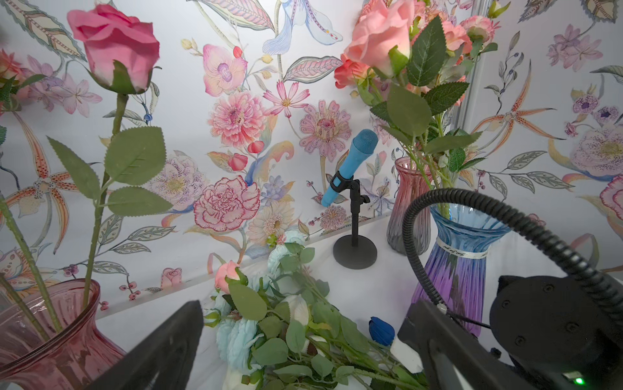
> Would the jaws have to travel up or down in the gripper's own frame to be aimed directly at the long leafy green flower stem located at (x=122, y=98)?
up
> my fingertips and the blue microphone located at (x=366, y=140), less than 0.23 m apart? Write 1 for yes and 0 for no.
0
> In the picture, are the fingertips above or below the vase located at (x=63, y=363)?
above
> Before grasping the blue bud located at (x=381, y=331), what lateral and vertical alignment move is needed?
right by 0.120 m / down by 0.266 m
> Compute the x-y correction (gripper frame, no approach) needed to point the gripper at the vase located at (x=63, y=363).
left by 0.239 m / down by 0.150 m
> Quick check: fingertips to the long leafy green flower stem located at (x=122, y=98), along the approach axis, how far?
0.138 m
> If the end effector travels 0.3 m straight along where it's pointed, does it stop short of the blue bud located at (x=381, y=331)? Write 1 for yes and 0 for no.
0
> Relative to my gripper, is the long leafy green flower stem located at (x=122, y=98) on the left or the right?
left
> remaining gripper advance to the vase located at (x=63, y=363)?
0.057 m
